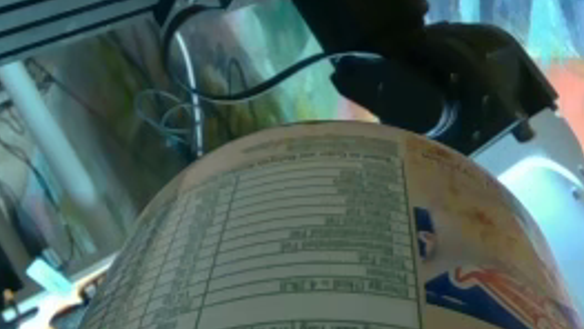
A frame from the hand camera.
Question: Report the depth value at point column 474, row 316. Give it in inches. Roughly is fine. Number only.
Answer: 3

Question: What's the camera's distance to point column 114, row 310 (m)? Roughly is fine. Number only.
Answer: 0.09

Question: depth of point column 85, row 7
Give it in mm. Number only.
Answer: 327

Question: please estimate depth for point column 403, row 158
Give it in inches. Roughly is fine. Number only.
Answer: 4

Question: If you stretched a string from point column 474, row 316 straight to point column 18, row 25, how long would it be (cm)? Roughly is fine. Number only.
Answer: 28

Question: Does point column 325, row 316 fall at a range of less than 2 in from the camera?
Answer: no

